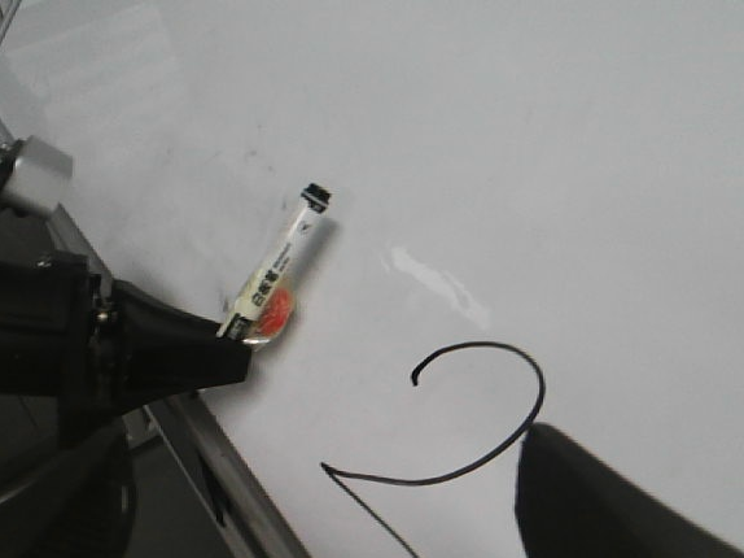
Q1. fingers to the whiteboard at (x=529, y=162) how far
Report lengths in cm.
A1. 21.9

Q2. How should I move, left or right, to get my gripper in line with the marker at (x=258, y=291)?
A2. left

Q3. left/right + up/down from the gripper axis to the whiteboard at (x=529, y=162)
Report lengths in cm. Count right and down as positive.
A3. (9.2, -2.6)

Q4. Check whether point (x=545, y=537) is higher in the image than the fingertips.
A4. no

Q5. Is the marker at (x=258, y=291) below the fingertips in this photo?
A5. no

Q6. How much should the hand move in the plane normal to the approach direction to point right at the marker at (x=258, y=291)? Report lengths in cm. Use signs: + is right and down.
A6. (-3.7, 4.1)

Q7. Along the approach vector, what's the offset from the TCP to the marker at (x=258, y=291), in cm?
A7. 21.0

